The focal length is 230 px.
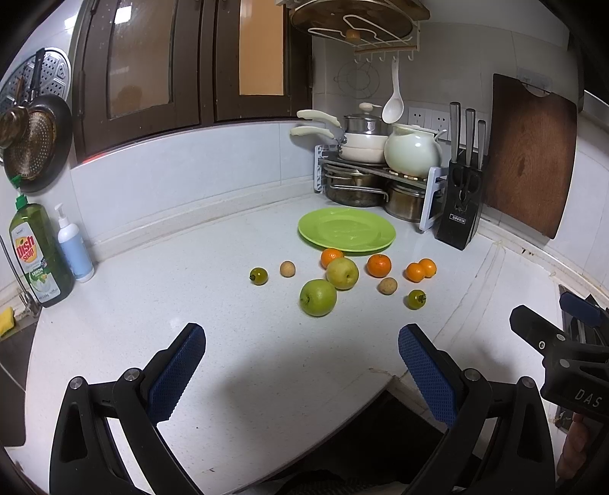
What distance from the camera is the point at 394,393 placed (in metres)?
0.224

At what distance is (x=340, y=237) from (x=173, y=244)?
0.384 metres

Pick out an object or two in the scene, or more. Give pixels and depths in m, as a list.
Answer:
- empty green plate (346, 230): 0.533 m
- pot rack (434, 198): 0.509 m
- black knife block (458, 217): 0.452 m
- yellow-green apple (341, 273): 0.342 m
- green apple (317, 297): 0.295 m

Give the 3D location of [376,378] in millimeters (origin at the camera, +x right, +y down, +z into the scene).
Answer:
(83, 135, 231)

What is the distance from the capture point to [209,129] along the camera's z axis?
49.8 centimetres

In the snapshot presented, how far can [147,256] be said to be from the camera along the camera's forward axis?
1.473 feet

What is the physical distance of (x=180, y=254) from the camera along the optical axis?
455 mm

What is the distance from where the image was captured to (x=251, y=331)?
0.292m

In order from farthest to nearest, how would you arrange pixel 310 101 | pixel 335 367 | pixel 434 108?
1. pixel 310 101
2. pixel 434 108
3. pixel 335 367

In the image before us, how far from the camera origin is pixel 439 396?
0.062m

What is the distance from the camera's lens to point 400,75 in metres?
0.543

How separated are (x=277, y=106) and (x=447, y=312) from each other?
2.380 ft

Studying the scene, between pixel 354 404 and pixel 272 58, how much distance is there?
2.887 feet

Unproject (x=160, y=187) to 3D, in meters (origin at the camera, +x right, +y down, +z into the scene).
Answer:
(-0.350, -0.174, 0.485)

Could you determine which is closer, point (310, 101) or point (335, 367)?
point (335, 367)

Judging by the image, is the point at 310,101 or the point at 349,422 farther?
the point at 310,101

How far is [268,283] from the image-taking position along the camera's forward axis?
0.378m

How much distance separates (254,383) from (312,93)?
2.795ft
